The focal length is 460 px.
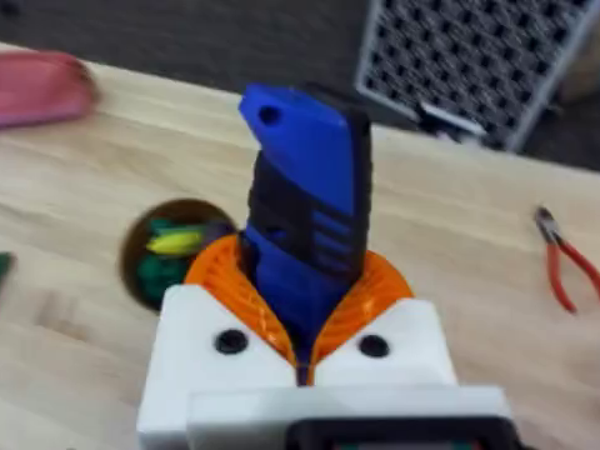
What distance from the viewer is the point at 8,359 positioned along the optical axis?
55.5 centimetres

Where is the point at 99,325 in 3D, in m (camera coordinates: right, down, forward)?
(-0.250, 0.125, 0.567)

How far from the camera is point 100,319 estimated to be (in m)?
0.57

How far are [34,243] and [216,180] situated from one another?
26.1 centimetres

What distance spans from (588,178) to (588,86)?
117.6cm

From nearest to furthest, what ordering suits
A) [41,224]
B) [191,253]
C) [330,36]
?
[191,253], [41,224], [330,36]

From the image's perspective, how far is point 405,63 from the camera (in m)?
1.22

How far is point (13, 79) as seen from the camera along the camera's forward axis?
0.65 metres

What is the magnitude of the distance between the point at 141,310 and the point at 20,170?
29.9 centimetres

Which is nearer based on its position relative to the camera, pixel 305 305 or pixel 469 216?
pixel 305 305

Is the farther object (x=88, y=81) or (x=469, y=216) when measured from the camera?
(x=88, y=81)

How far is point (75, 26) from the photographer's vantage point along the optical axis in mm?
1862

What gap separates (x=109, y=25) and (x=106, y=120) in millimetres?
1422

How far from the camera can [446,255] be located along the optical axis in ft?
1.91

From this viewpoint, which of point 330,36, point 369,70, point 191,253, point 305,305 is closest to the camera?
point 305,305

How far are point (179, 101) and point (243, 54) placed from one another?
114.5cm

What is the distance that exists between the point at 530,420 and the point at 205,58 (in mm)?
1632

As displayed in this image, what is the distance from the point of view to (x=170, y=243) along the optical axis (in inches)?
19.71

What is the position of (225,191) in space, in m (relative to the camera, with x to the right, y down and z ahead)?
(-0.104, -0.046, 0.634)

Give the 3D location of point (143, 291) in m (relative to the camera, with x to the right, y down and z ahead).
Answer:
(-0.176, 0.075, 0.512)

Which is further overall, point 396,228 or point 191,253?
point 396,228

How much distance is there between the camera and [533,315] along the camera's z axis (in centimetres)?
54.5

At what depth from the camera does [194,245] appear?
0.51m
